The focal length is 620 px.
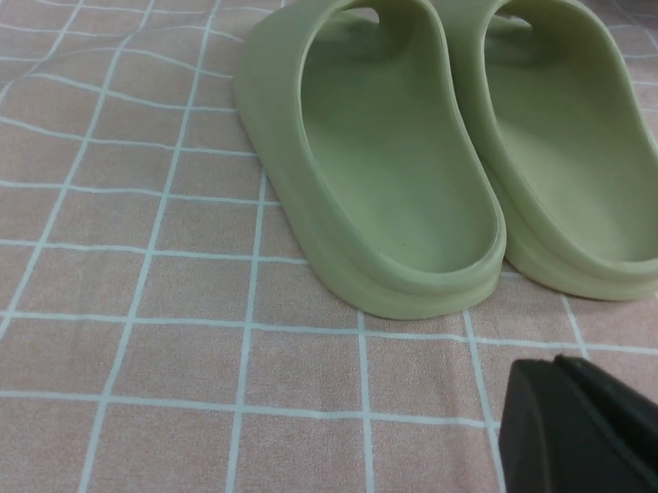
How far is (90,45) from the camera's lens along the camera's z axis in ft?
1.290

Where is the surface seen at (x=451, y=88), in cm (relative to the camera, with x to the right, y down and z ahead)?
(6.0, -7.8, 30.8)

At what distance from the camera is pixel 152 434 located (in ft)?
0.708

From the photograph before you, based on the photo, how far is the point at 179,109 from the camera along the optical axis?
13.99 inches

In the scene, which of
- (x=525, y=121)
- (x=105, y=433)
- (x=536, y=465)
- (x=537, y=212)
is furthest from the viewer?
(x=525, y=121)

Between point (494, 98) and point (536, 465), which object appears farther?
point (494, 98)

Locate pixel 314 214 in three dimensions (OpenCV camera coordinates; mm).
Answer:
(-6, -14, 270)

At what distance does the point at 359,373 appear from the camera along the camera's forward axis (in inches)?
9.63

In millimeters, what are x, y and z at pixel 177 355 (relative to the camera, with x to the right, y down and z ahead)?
(-59, 43, 240)

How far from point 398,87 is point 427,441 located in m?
0.197

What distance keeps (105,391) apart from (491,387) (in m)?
0.148

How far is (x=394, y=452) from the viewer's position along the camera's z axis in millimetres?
222

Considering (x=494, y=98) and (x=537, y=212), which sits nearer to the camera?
(x=537, y=212)

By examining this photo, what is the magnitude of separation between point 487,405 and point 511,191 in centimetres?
10.0

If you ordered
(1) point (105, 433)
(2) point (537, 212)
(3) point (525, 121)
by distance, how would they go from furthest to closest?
(3) point (525, 121) > (2) point (537, 212) > (1) point (105, 433)

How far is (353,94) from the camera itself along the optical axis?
1.169 ft

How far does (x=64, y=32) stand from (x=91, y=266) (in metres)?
0.217

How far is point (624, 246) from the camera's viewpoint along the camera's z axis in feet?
0.947

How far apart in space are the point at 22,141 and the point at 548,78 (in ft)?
0.996

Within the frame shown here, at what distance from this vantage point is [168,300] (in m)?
0.259

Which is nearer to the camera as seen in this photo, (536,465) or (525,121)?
(536,465)

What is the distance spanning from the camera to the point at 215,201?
1.003 feet

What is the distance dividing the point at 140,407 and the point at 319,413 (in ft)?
0.214
